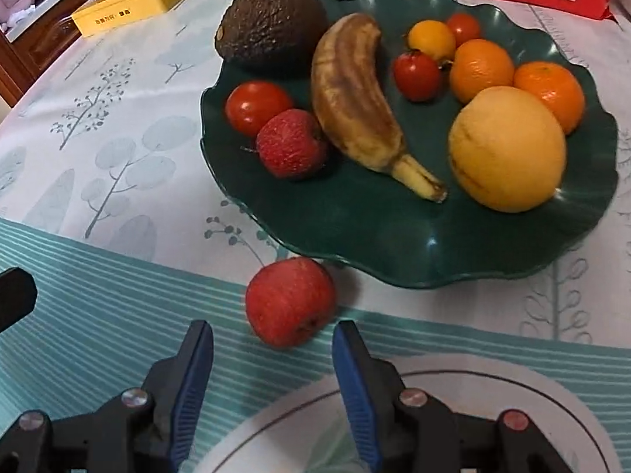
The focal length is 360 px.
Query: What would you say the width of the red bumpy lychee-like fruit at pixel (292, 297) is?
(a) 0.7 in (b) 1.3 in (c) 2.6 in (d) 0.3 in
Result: b
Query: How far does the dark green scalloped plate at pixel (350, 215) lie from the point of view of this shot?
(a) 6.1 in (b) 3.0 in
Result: a
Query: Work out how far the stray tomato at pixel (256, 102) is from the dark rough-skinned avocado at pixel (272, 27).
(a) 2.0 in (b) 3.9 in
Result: a
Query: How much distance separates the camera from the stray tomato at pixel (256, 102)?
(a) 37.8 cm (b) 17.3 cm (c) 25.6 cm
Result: b
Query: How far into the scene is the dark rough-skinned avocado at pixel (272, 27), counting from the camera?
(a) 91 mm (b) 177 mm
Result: b
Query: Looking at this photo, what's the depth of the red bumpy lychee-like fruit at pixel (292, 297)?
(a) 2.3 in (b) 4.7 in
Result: b
